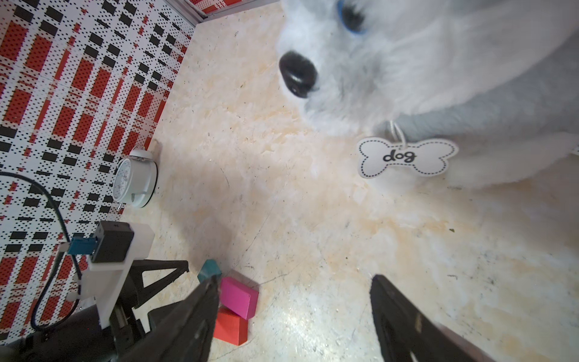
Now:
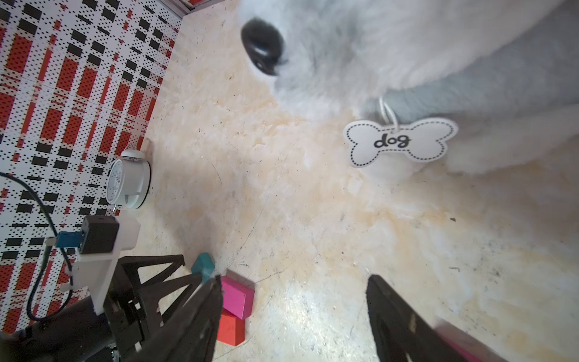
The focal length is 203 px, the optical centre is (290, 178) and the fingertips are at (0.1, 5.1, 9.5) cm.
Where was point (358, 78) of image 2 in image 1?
[377, 105]
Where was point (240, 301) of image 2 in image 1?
[244, 302]
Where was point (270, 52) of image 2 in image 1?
[305, 80]
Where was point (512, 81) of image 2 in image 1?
[506, 112]
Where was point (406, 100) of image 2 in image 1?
[415, 123]
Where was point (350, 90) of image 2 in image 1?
[369, 114]
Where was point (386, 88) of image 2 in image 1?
[399, 113]
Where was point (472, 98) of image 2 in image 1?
[472, 124]
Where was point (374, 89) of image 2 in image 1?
[389, 114]
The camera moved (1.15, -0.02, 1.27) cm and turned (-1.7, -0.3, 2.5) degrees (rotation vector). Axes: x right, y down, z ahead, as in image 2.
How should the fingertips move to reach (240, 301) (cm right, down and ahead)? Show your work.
Same point in image 1: (244, 302)
Lens distortion: small
Without the rotation = (244, 302) rotated by (1.7, 0.3, -2.5) degrees = (251, 296)
Disparity in x = 251 - 240 = 11 px
Pixels from centre = 251 - 290 = -39 px
Depth = (focal length · move right - pixels from centre · move ahead) / disparity = (203 · 1.15 - (-39) · 1.27) / 11 = (233.45 - (-49.53)) / 11 = 282.98 / 11 = 25.7 cm
Right of the camera ≈ -6.3 cm
Down from the camera ≈ 14.5 cm
Offset = (right, down, depth) - fingertips = (-6.3, 14.5, 25.7) - (0.1, 5.1, 9.5) = (-6.4, 9.4, 16.2) cm
Between the fingers? no
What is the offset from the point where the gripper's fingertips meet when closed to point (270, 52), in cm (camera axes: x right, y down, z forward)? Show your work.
Same point in image 1: (305, 80)
Lens distortion: small
Without the rotation = (305, 80) rotated by (1.7, 0.3, -2.5) degrees = (302, 72)
Disparity in x = 302 - 270 = 32 px
Pixels from centre = 302 - 290 = 12 px
Depth = (focal length · move right - pixels from centre · move ahead) / disparity = (203 · 1.15 - 12 · 1.27) / 32 = (233.45 - 15.24) / 32 = 218.21 / 32 = 6.8 cm
Right of the camera ≈ -0.7 cm
Down from the camera ≈ -3.9 cm
Offset = (right, down, depth) - fingertips = (-0.7, -3.9, 6.8) - (0.1, 5.1, 9.5) = (-0.8, -9.0, -2.7) cm
Between the fingers? no
